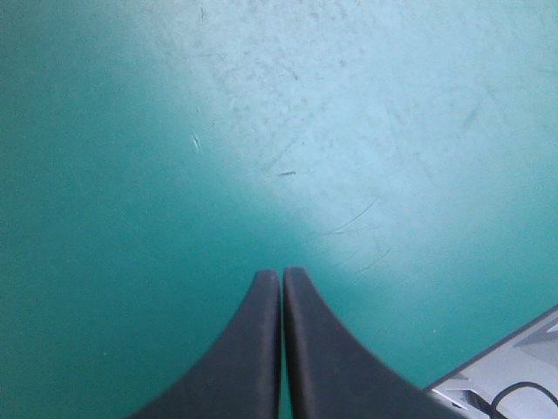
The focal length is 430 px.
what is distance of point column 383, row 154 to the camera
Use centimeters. Approximately 22.2 centimeters
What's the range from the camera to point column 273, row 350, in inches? Approximately 3.2 inches
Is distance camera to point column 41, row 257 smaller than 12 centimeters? No
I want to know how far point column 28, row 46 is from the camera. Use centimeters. Approximately 23.2 centimeters
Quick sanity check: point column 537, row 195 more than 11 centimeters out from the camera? Yes
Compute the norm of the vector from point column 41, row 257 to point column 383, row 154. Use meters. Approximately 0.185 meters
